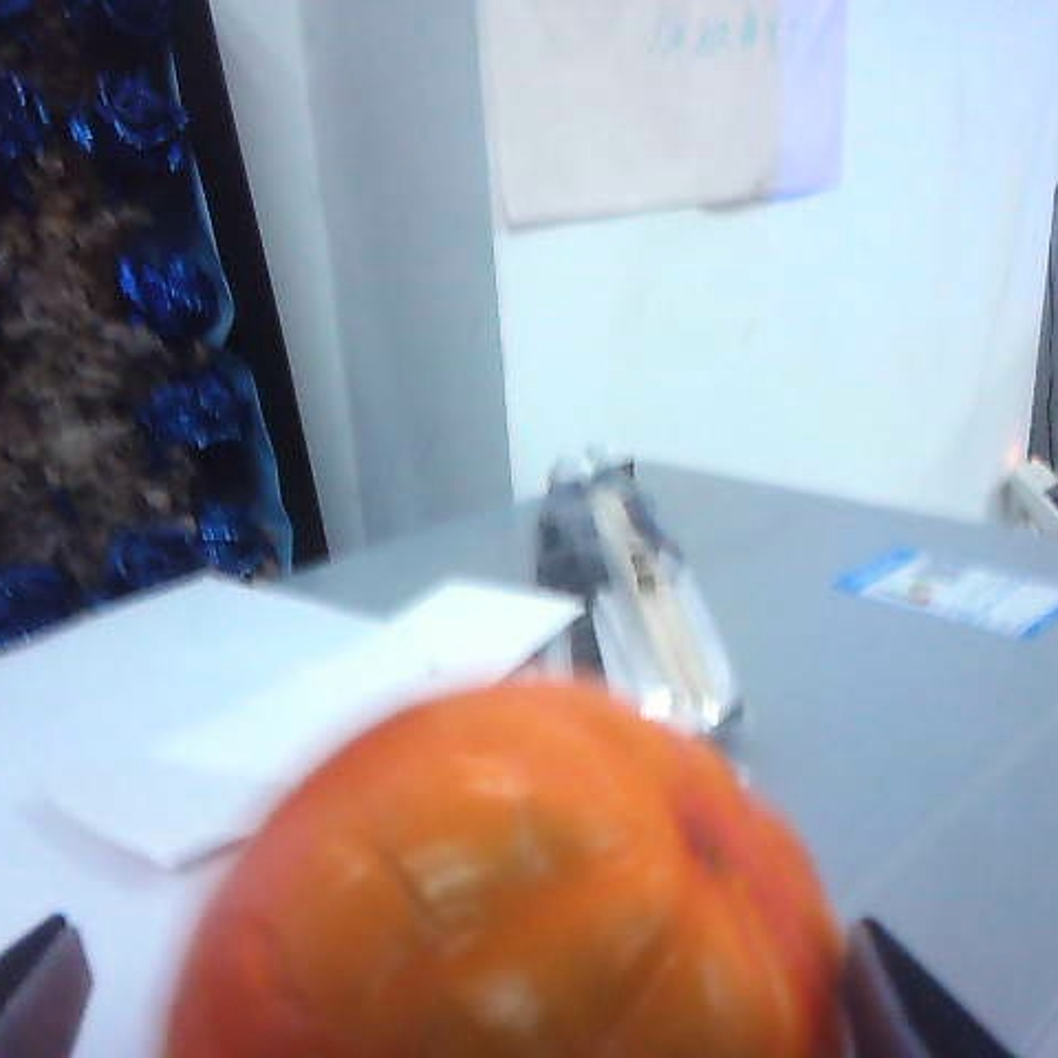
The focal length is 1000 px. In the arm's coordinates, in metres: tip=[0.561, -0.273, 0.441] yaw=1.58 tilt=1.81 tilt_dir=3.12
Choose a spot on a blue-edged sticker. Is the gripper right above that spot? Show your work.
Blue-edged sticker: at (981, 596)
Going straight down, the gripper lands at: (459, 932)
Error right in the image ≈ 0.139 m
Error up in the image ≈ 0.223 m
Image right, in the arm's axes = (cos(yaw), sin(yaw)) = (cos(1.58), sin(1.58)) = (-0.009, 1.000)
Image up, in the arm's axes = (-sin(yaw), cos(yaw)) = (-1.000, -0.009)
Move = error right × image right + error up × image up = 0.139 × (-0.009, 1.000) + 0.223 × (-1.000, -0.009) = (-0.224, 0.137) m
Target = tip + move = (0.561, -0.273) + (-0.224, 0.137) = (0.337, -0.136) m
Distance to move = √((-0.224)² + 0.137²) = 0.263 m
Lined up (within 0.02 m)? 0.263 ≥ 0.02, so no
